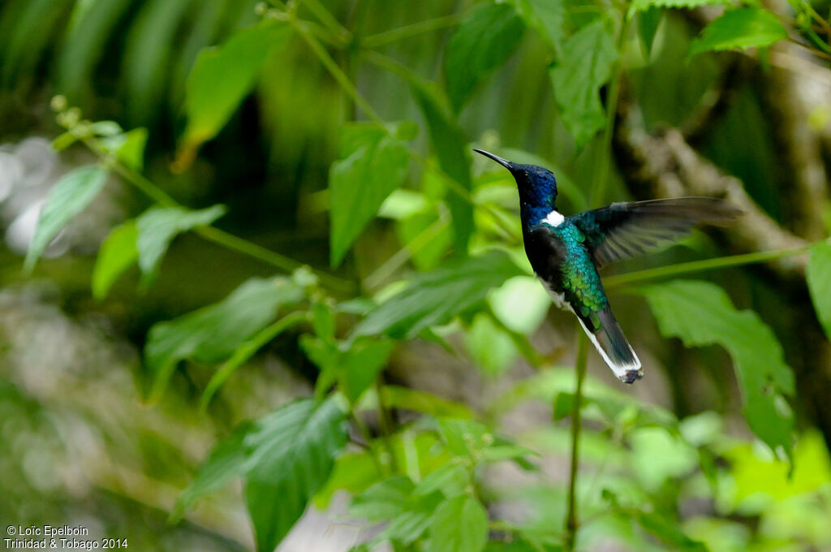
The distance separating the hummingbird seen at (598,248) and the green stem seen at (701,265) is roughly 6cm.
The camera sees the green stem seen at (701,265) at a depth of 49cm.
From where the picture was taken, the hummingbird is about 46cm away.
